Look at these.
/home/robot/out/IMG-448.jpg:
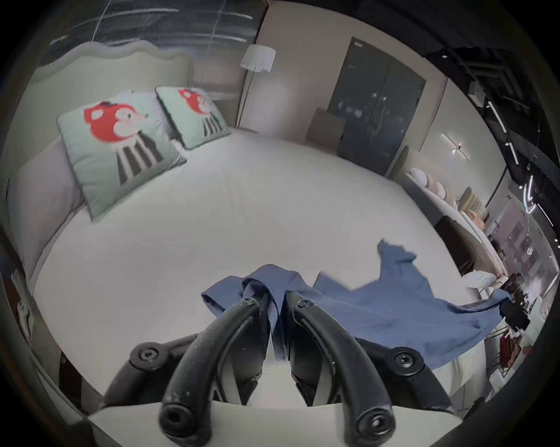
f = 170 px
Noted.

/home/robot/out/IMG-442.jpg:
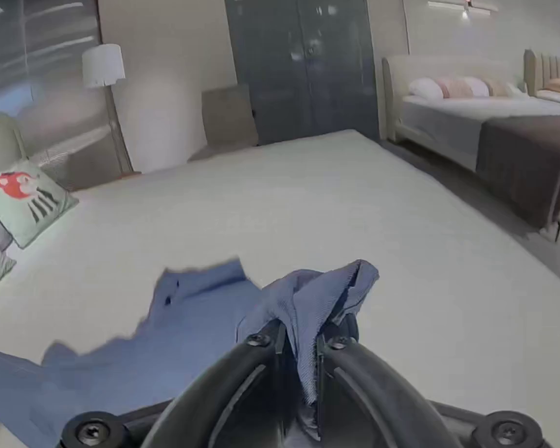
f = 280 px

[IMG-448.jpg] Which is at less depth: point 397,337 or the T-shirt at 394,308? point 397,337
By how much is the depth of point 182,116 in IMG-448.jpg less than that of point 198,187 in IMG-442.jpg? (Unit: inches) 14.6 inches
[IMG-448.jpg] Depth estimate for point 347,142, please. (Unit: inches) 97.0 inches
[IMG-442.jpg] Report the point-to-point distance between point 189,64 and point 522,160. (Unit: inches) 114.0 inches
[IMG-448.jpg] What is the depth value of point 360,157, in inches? 101.9 inches
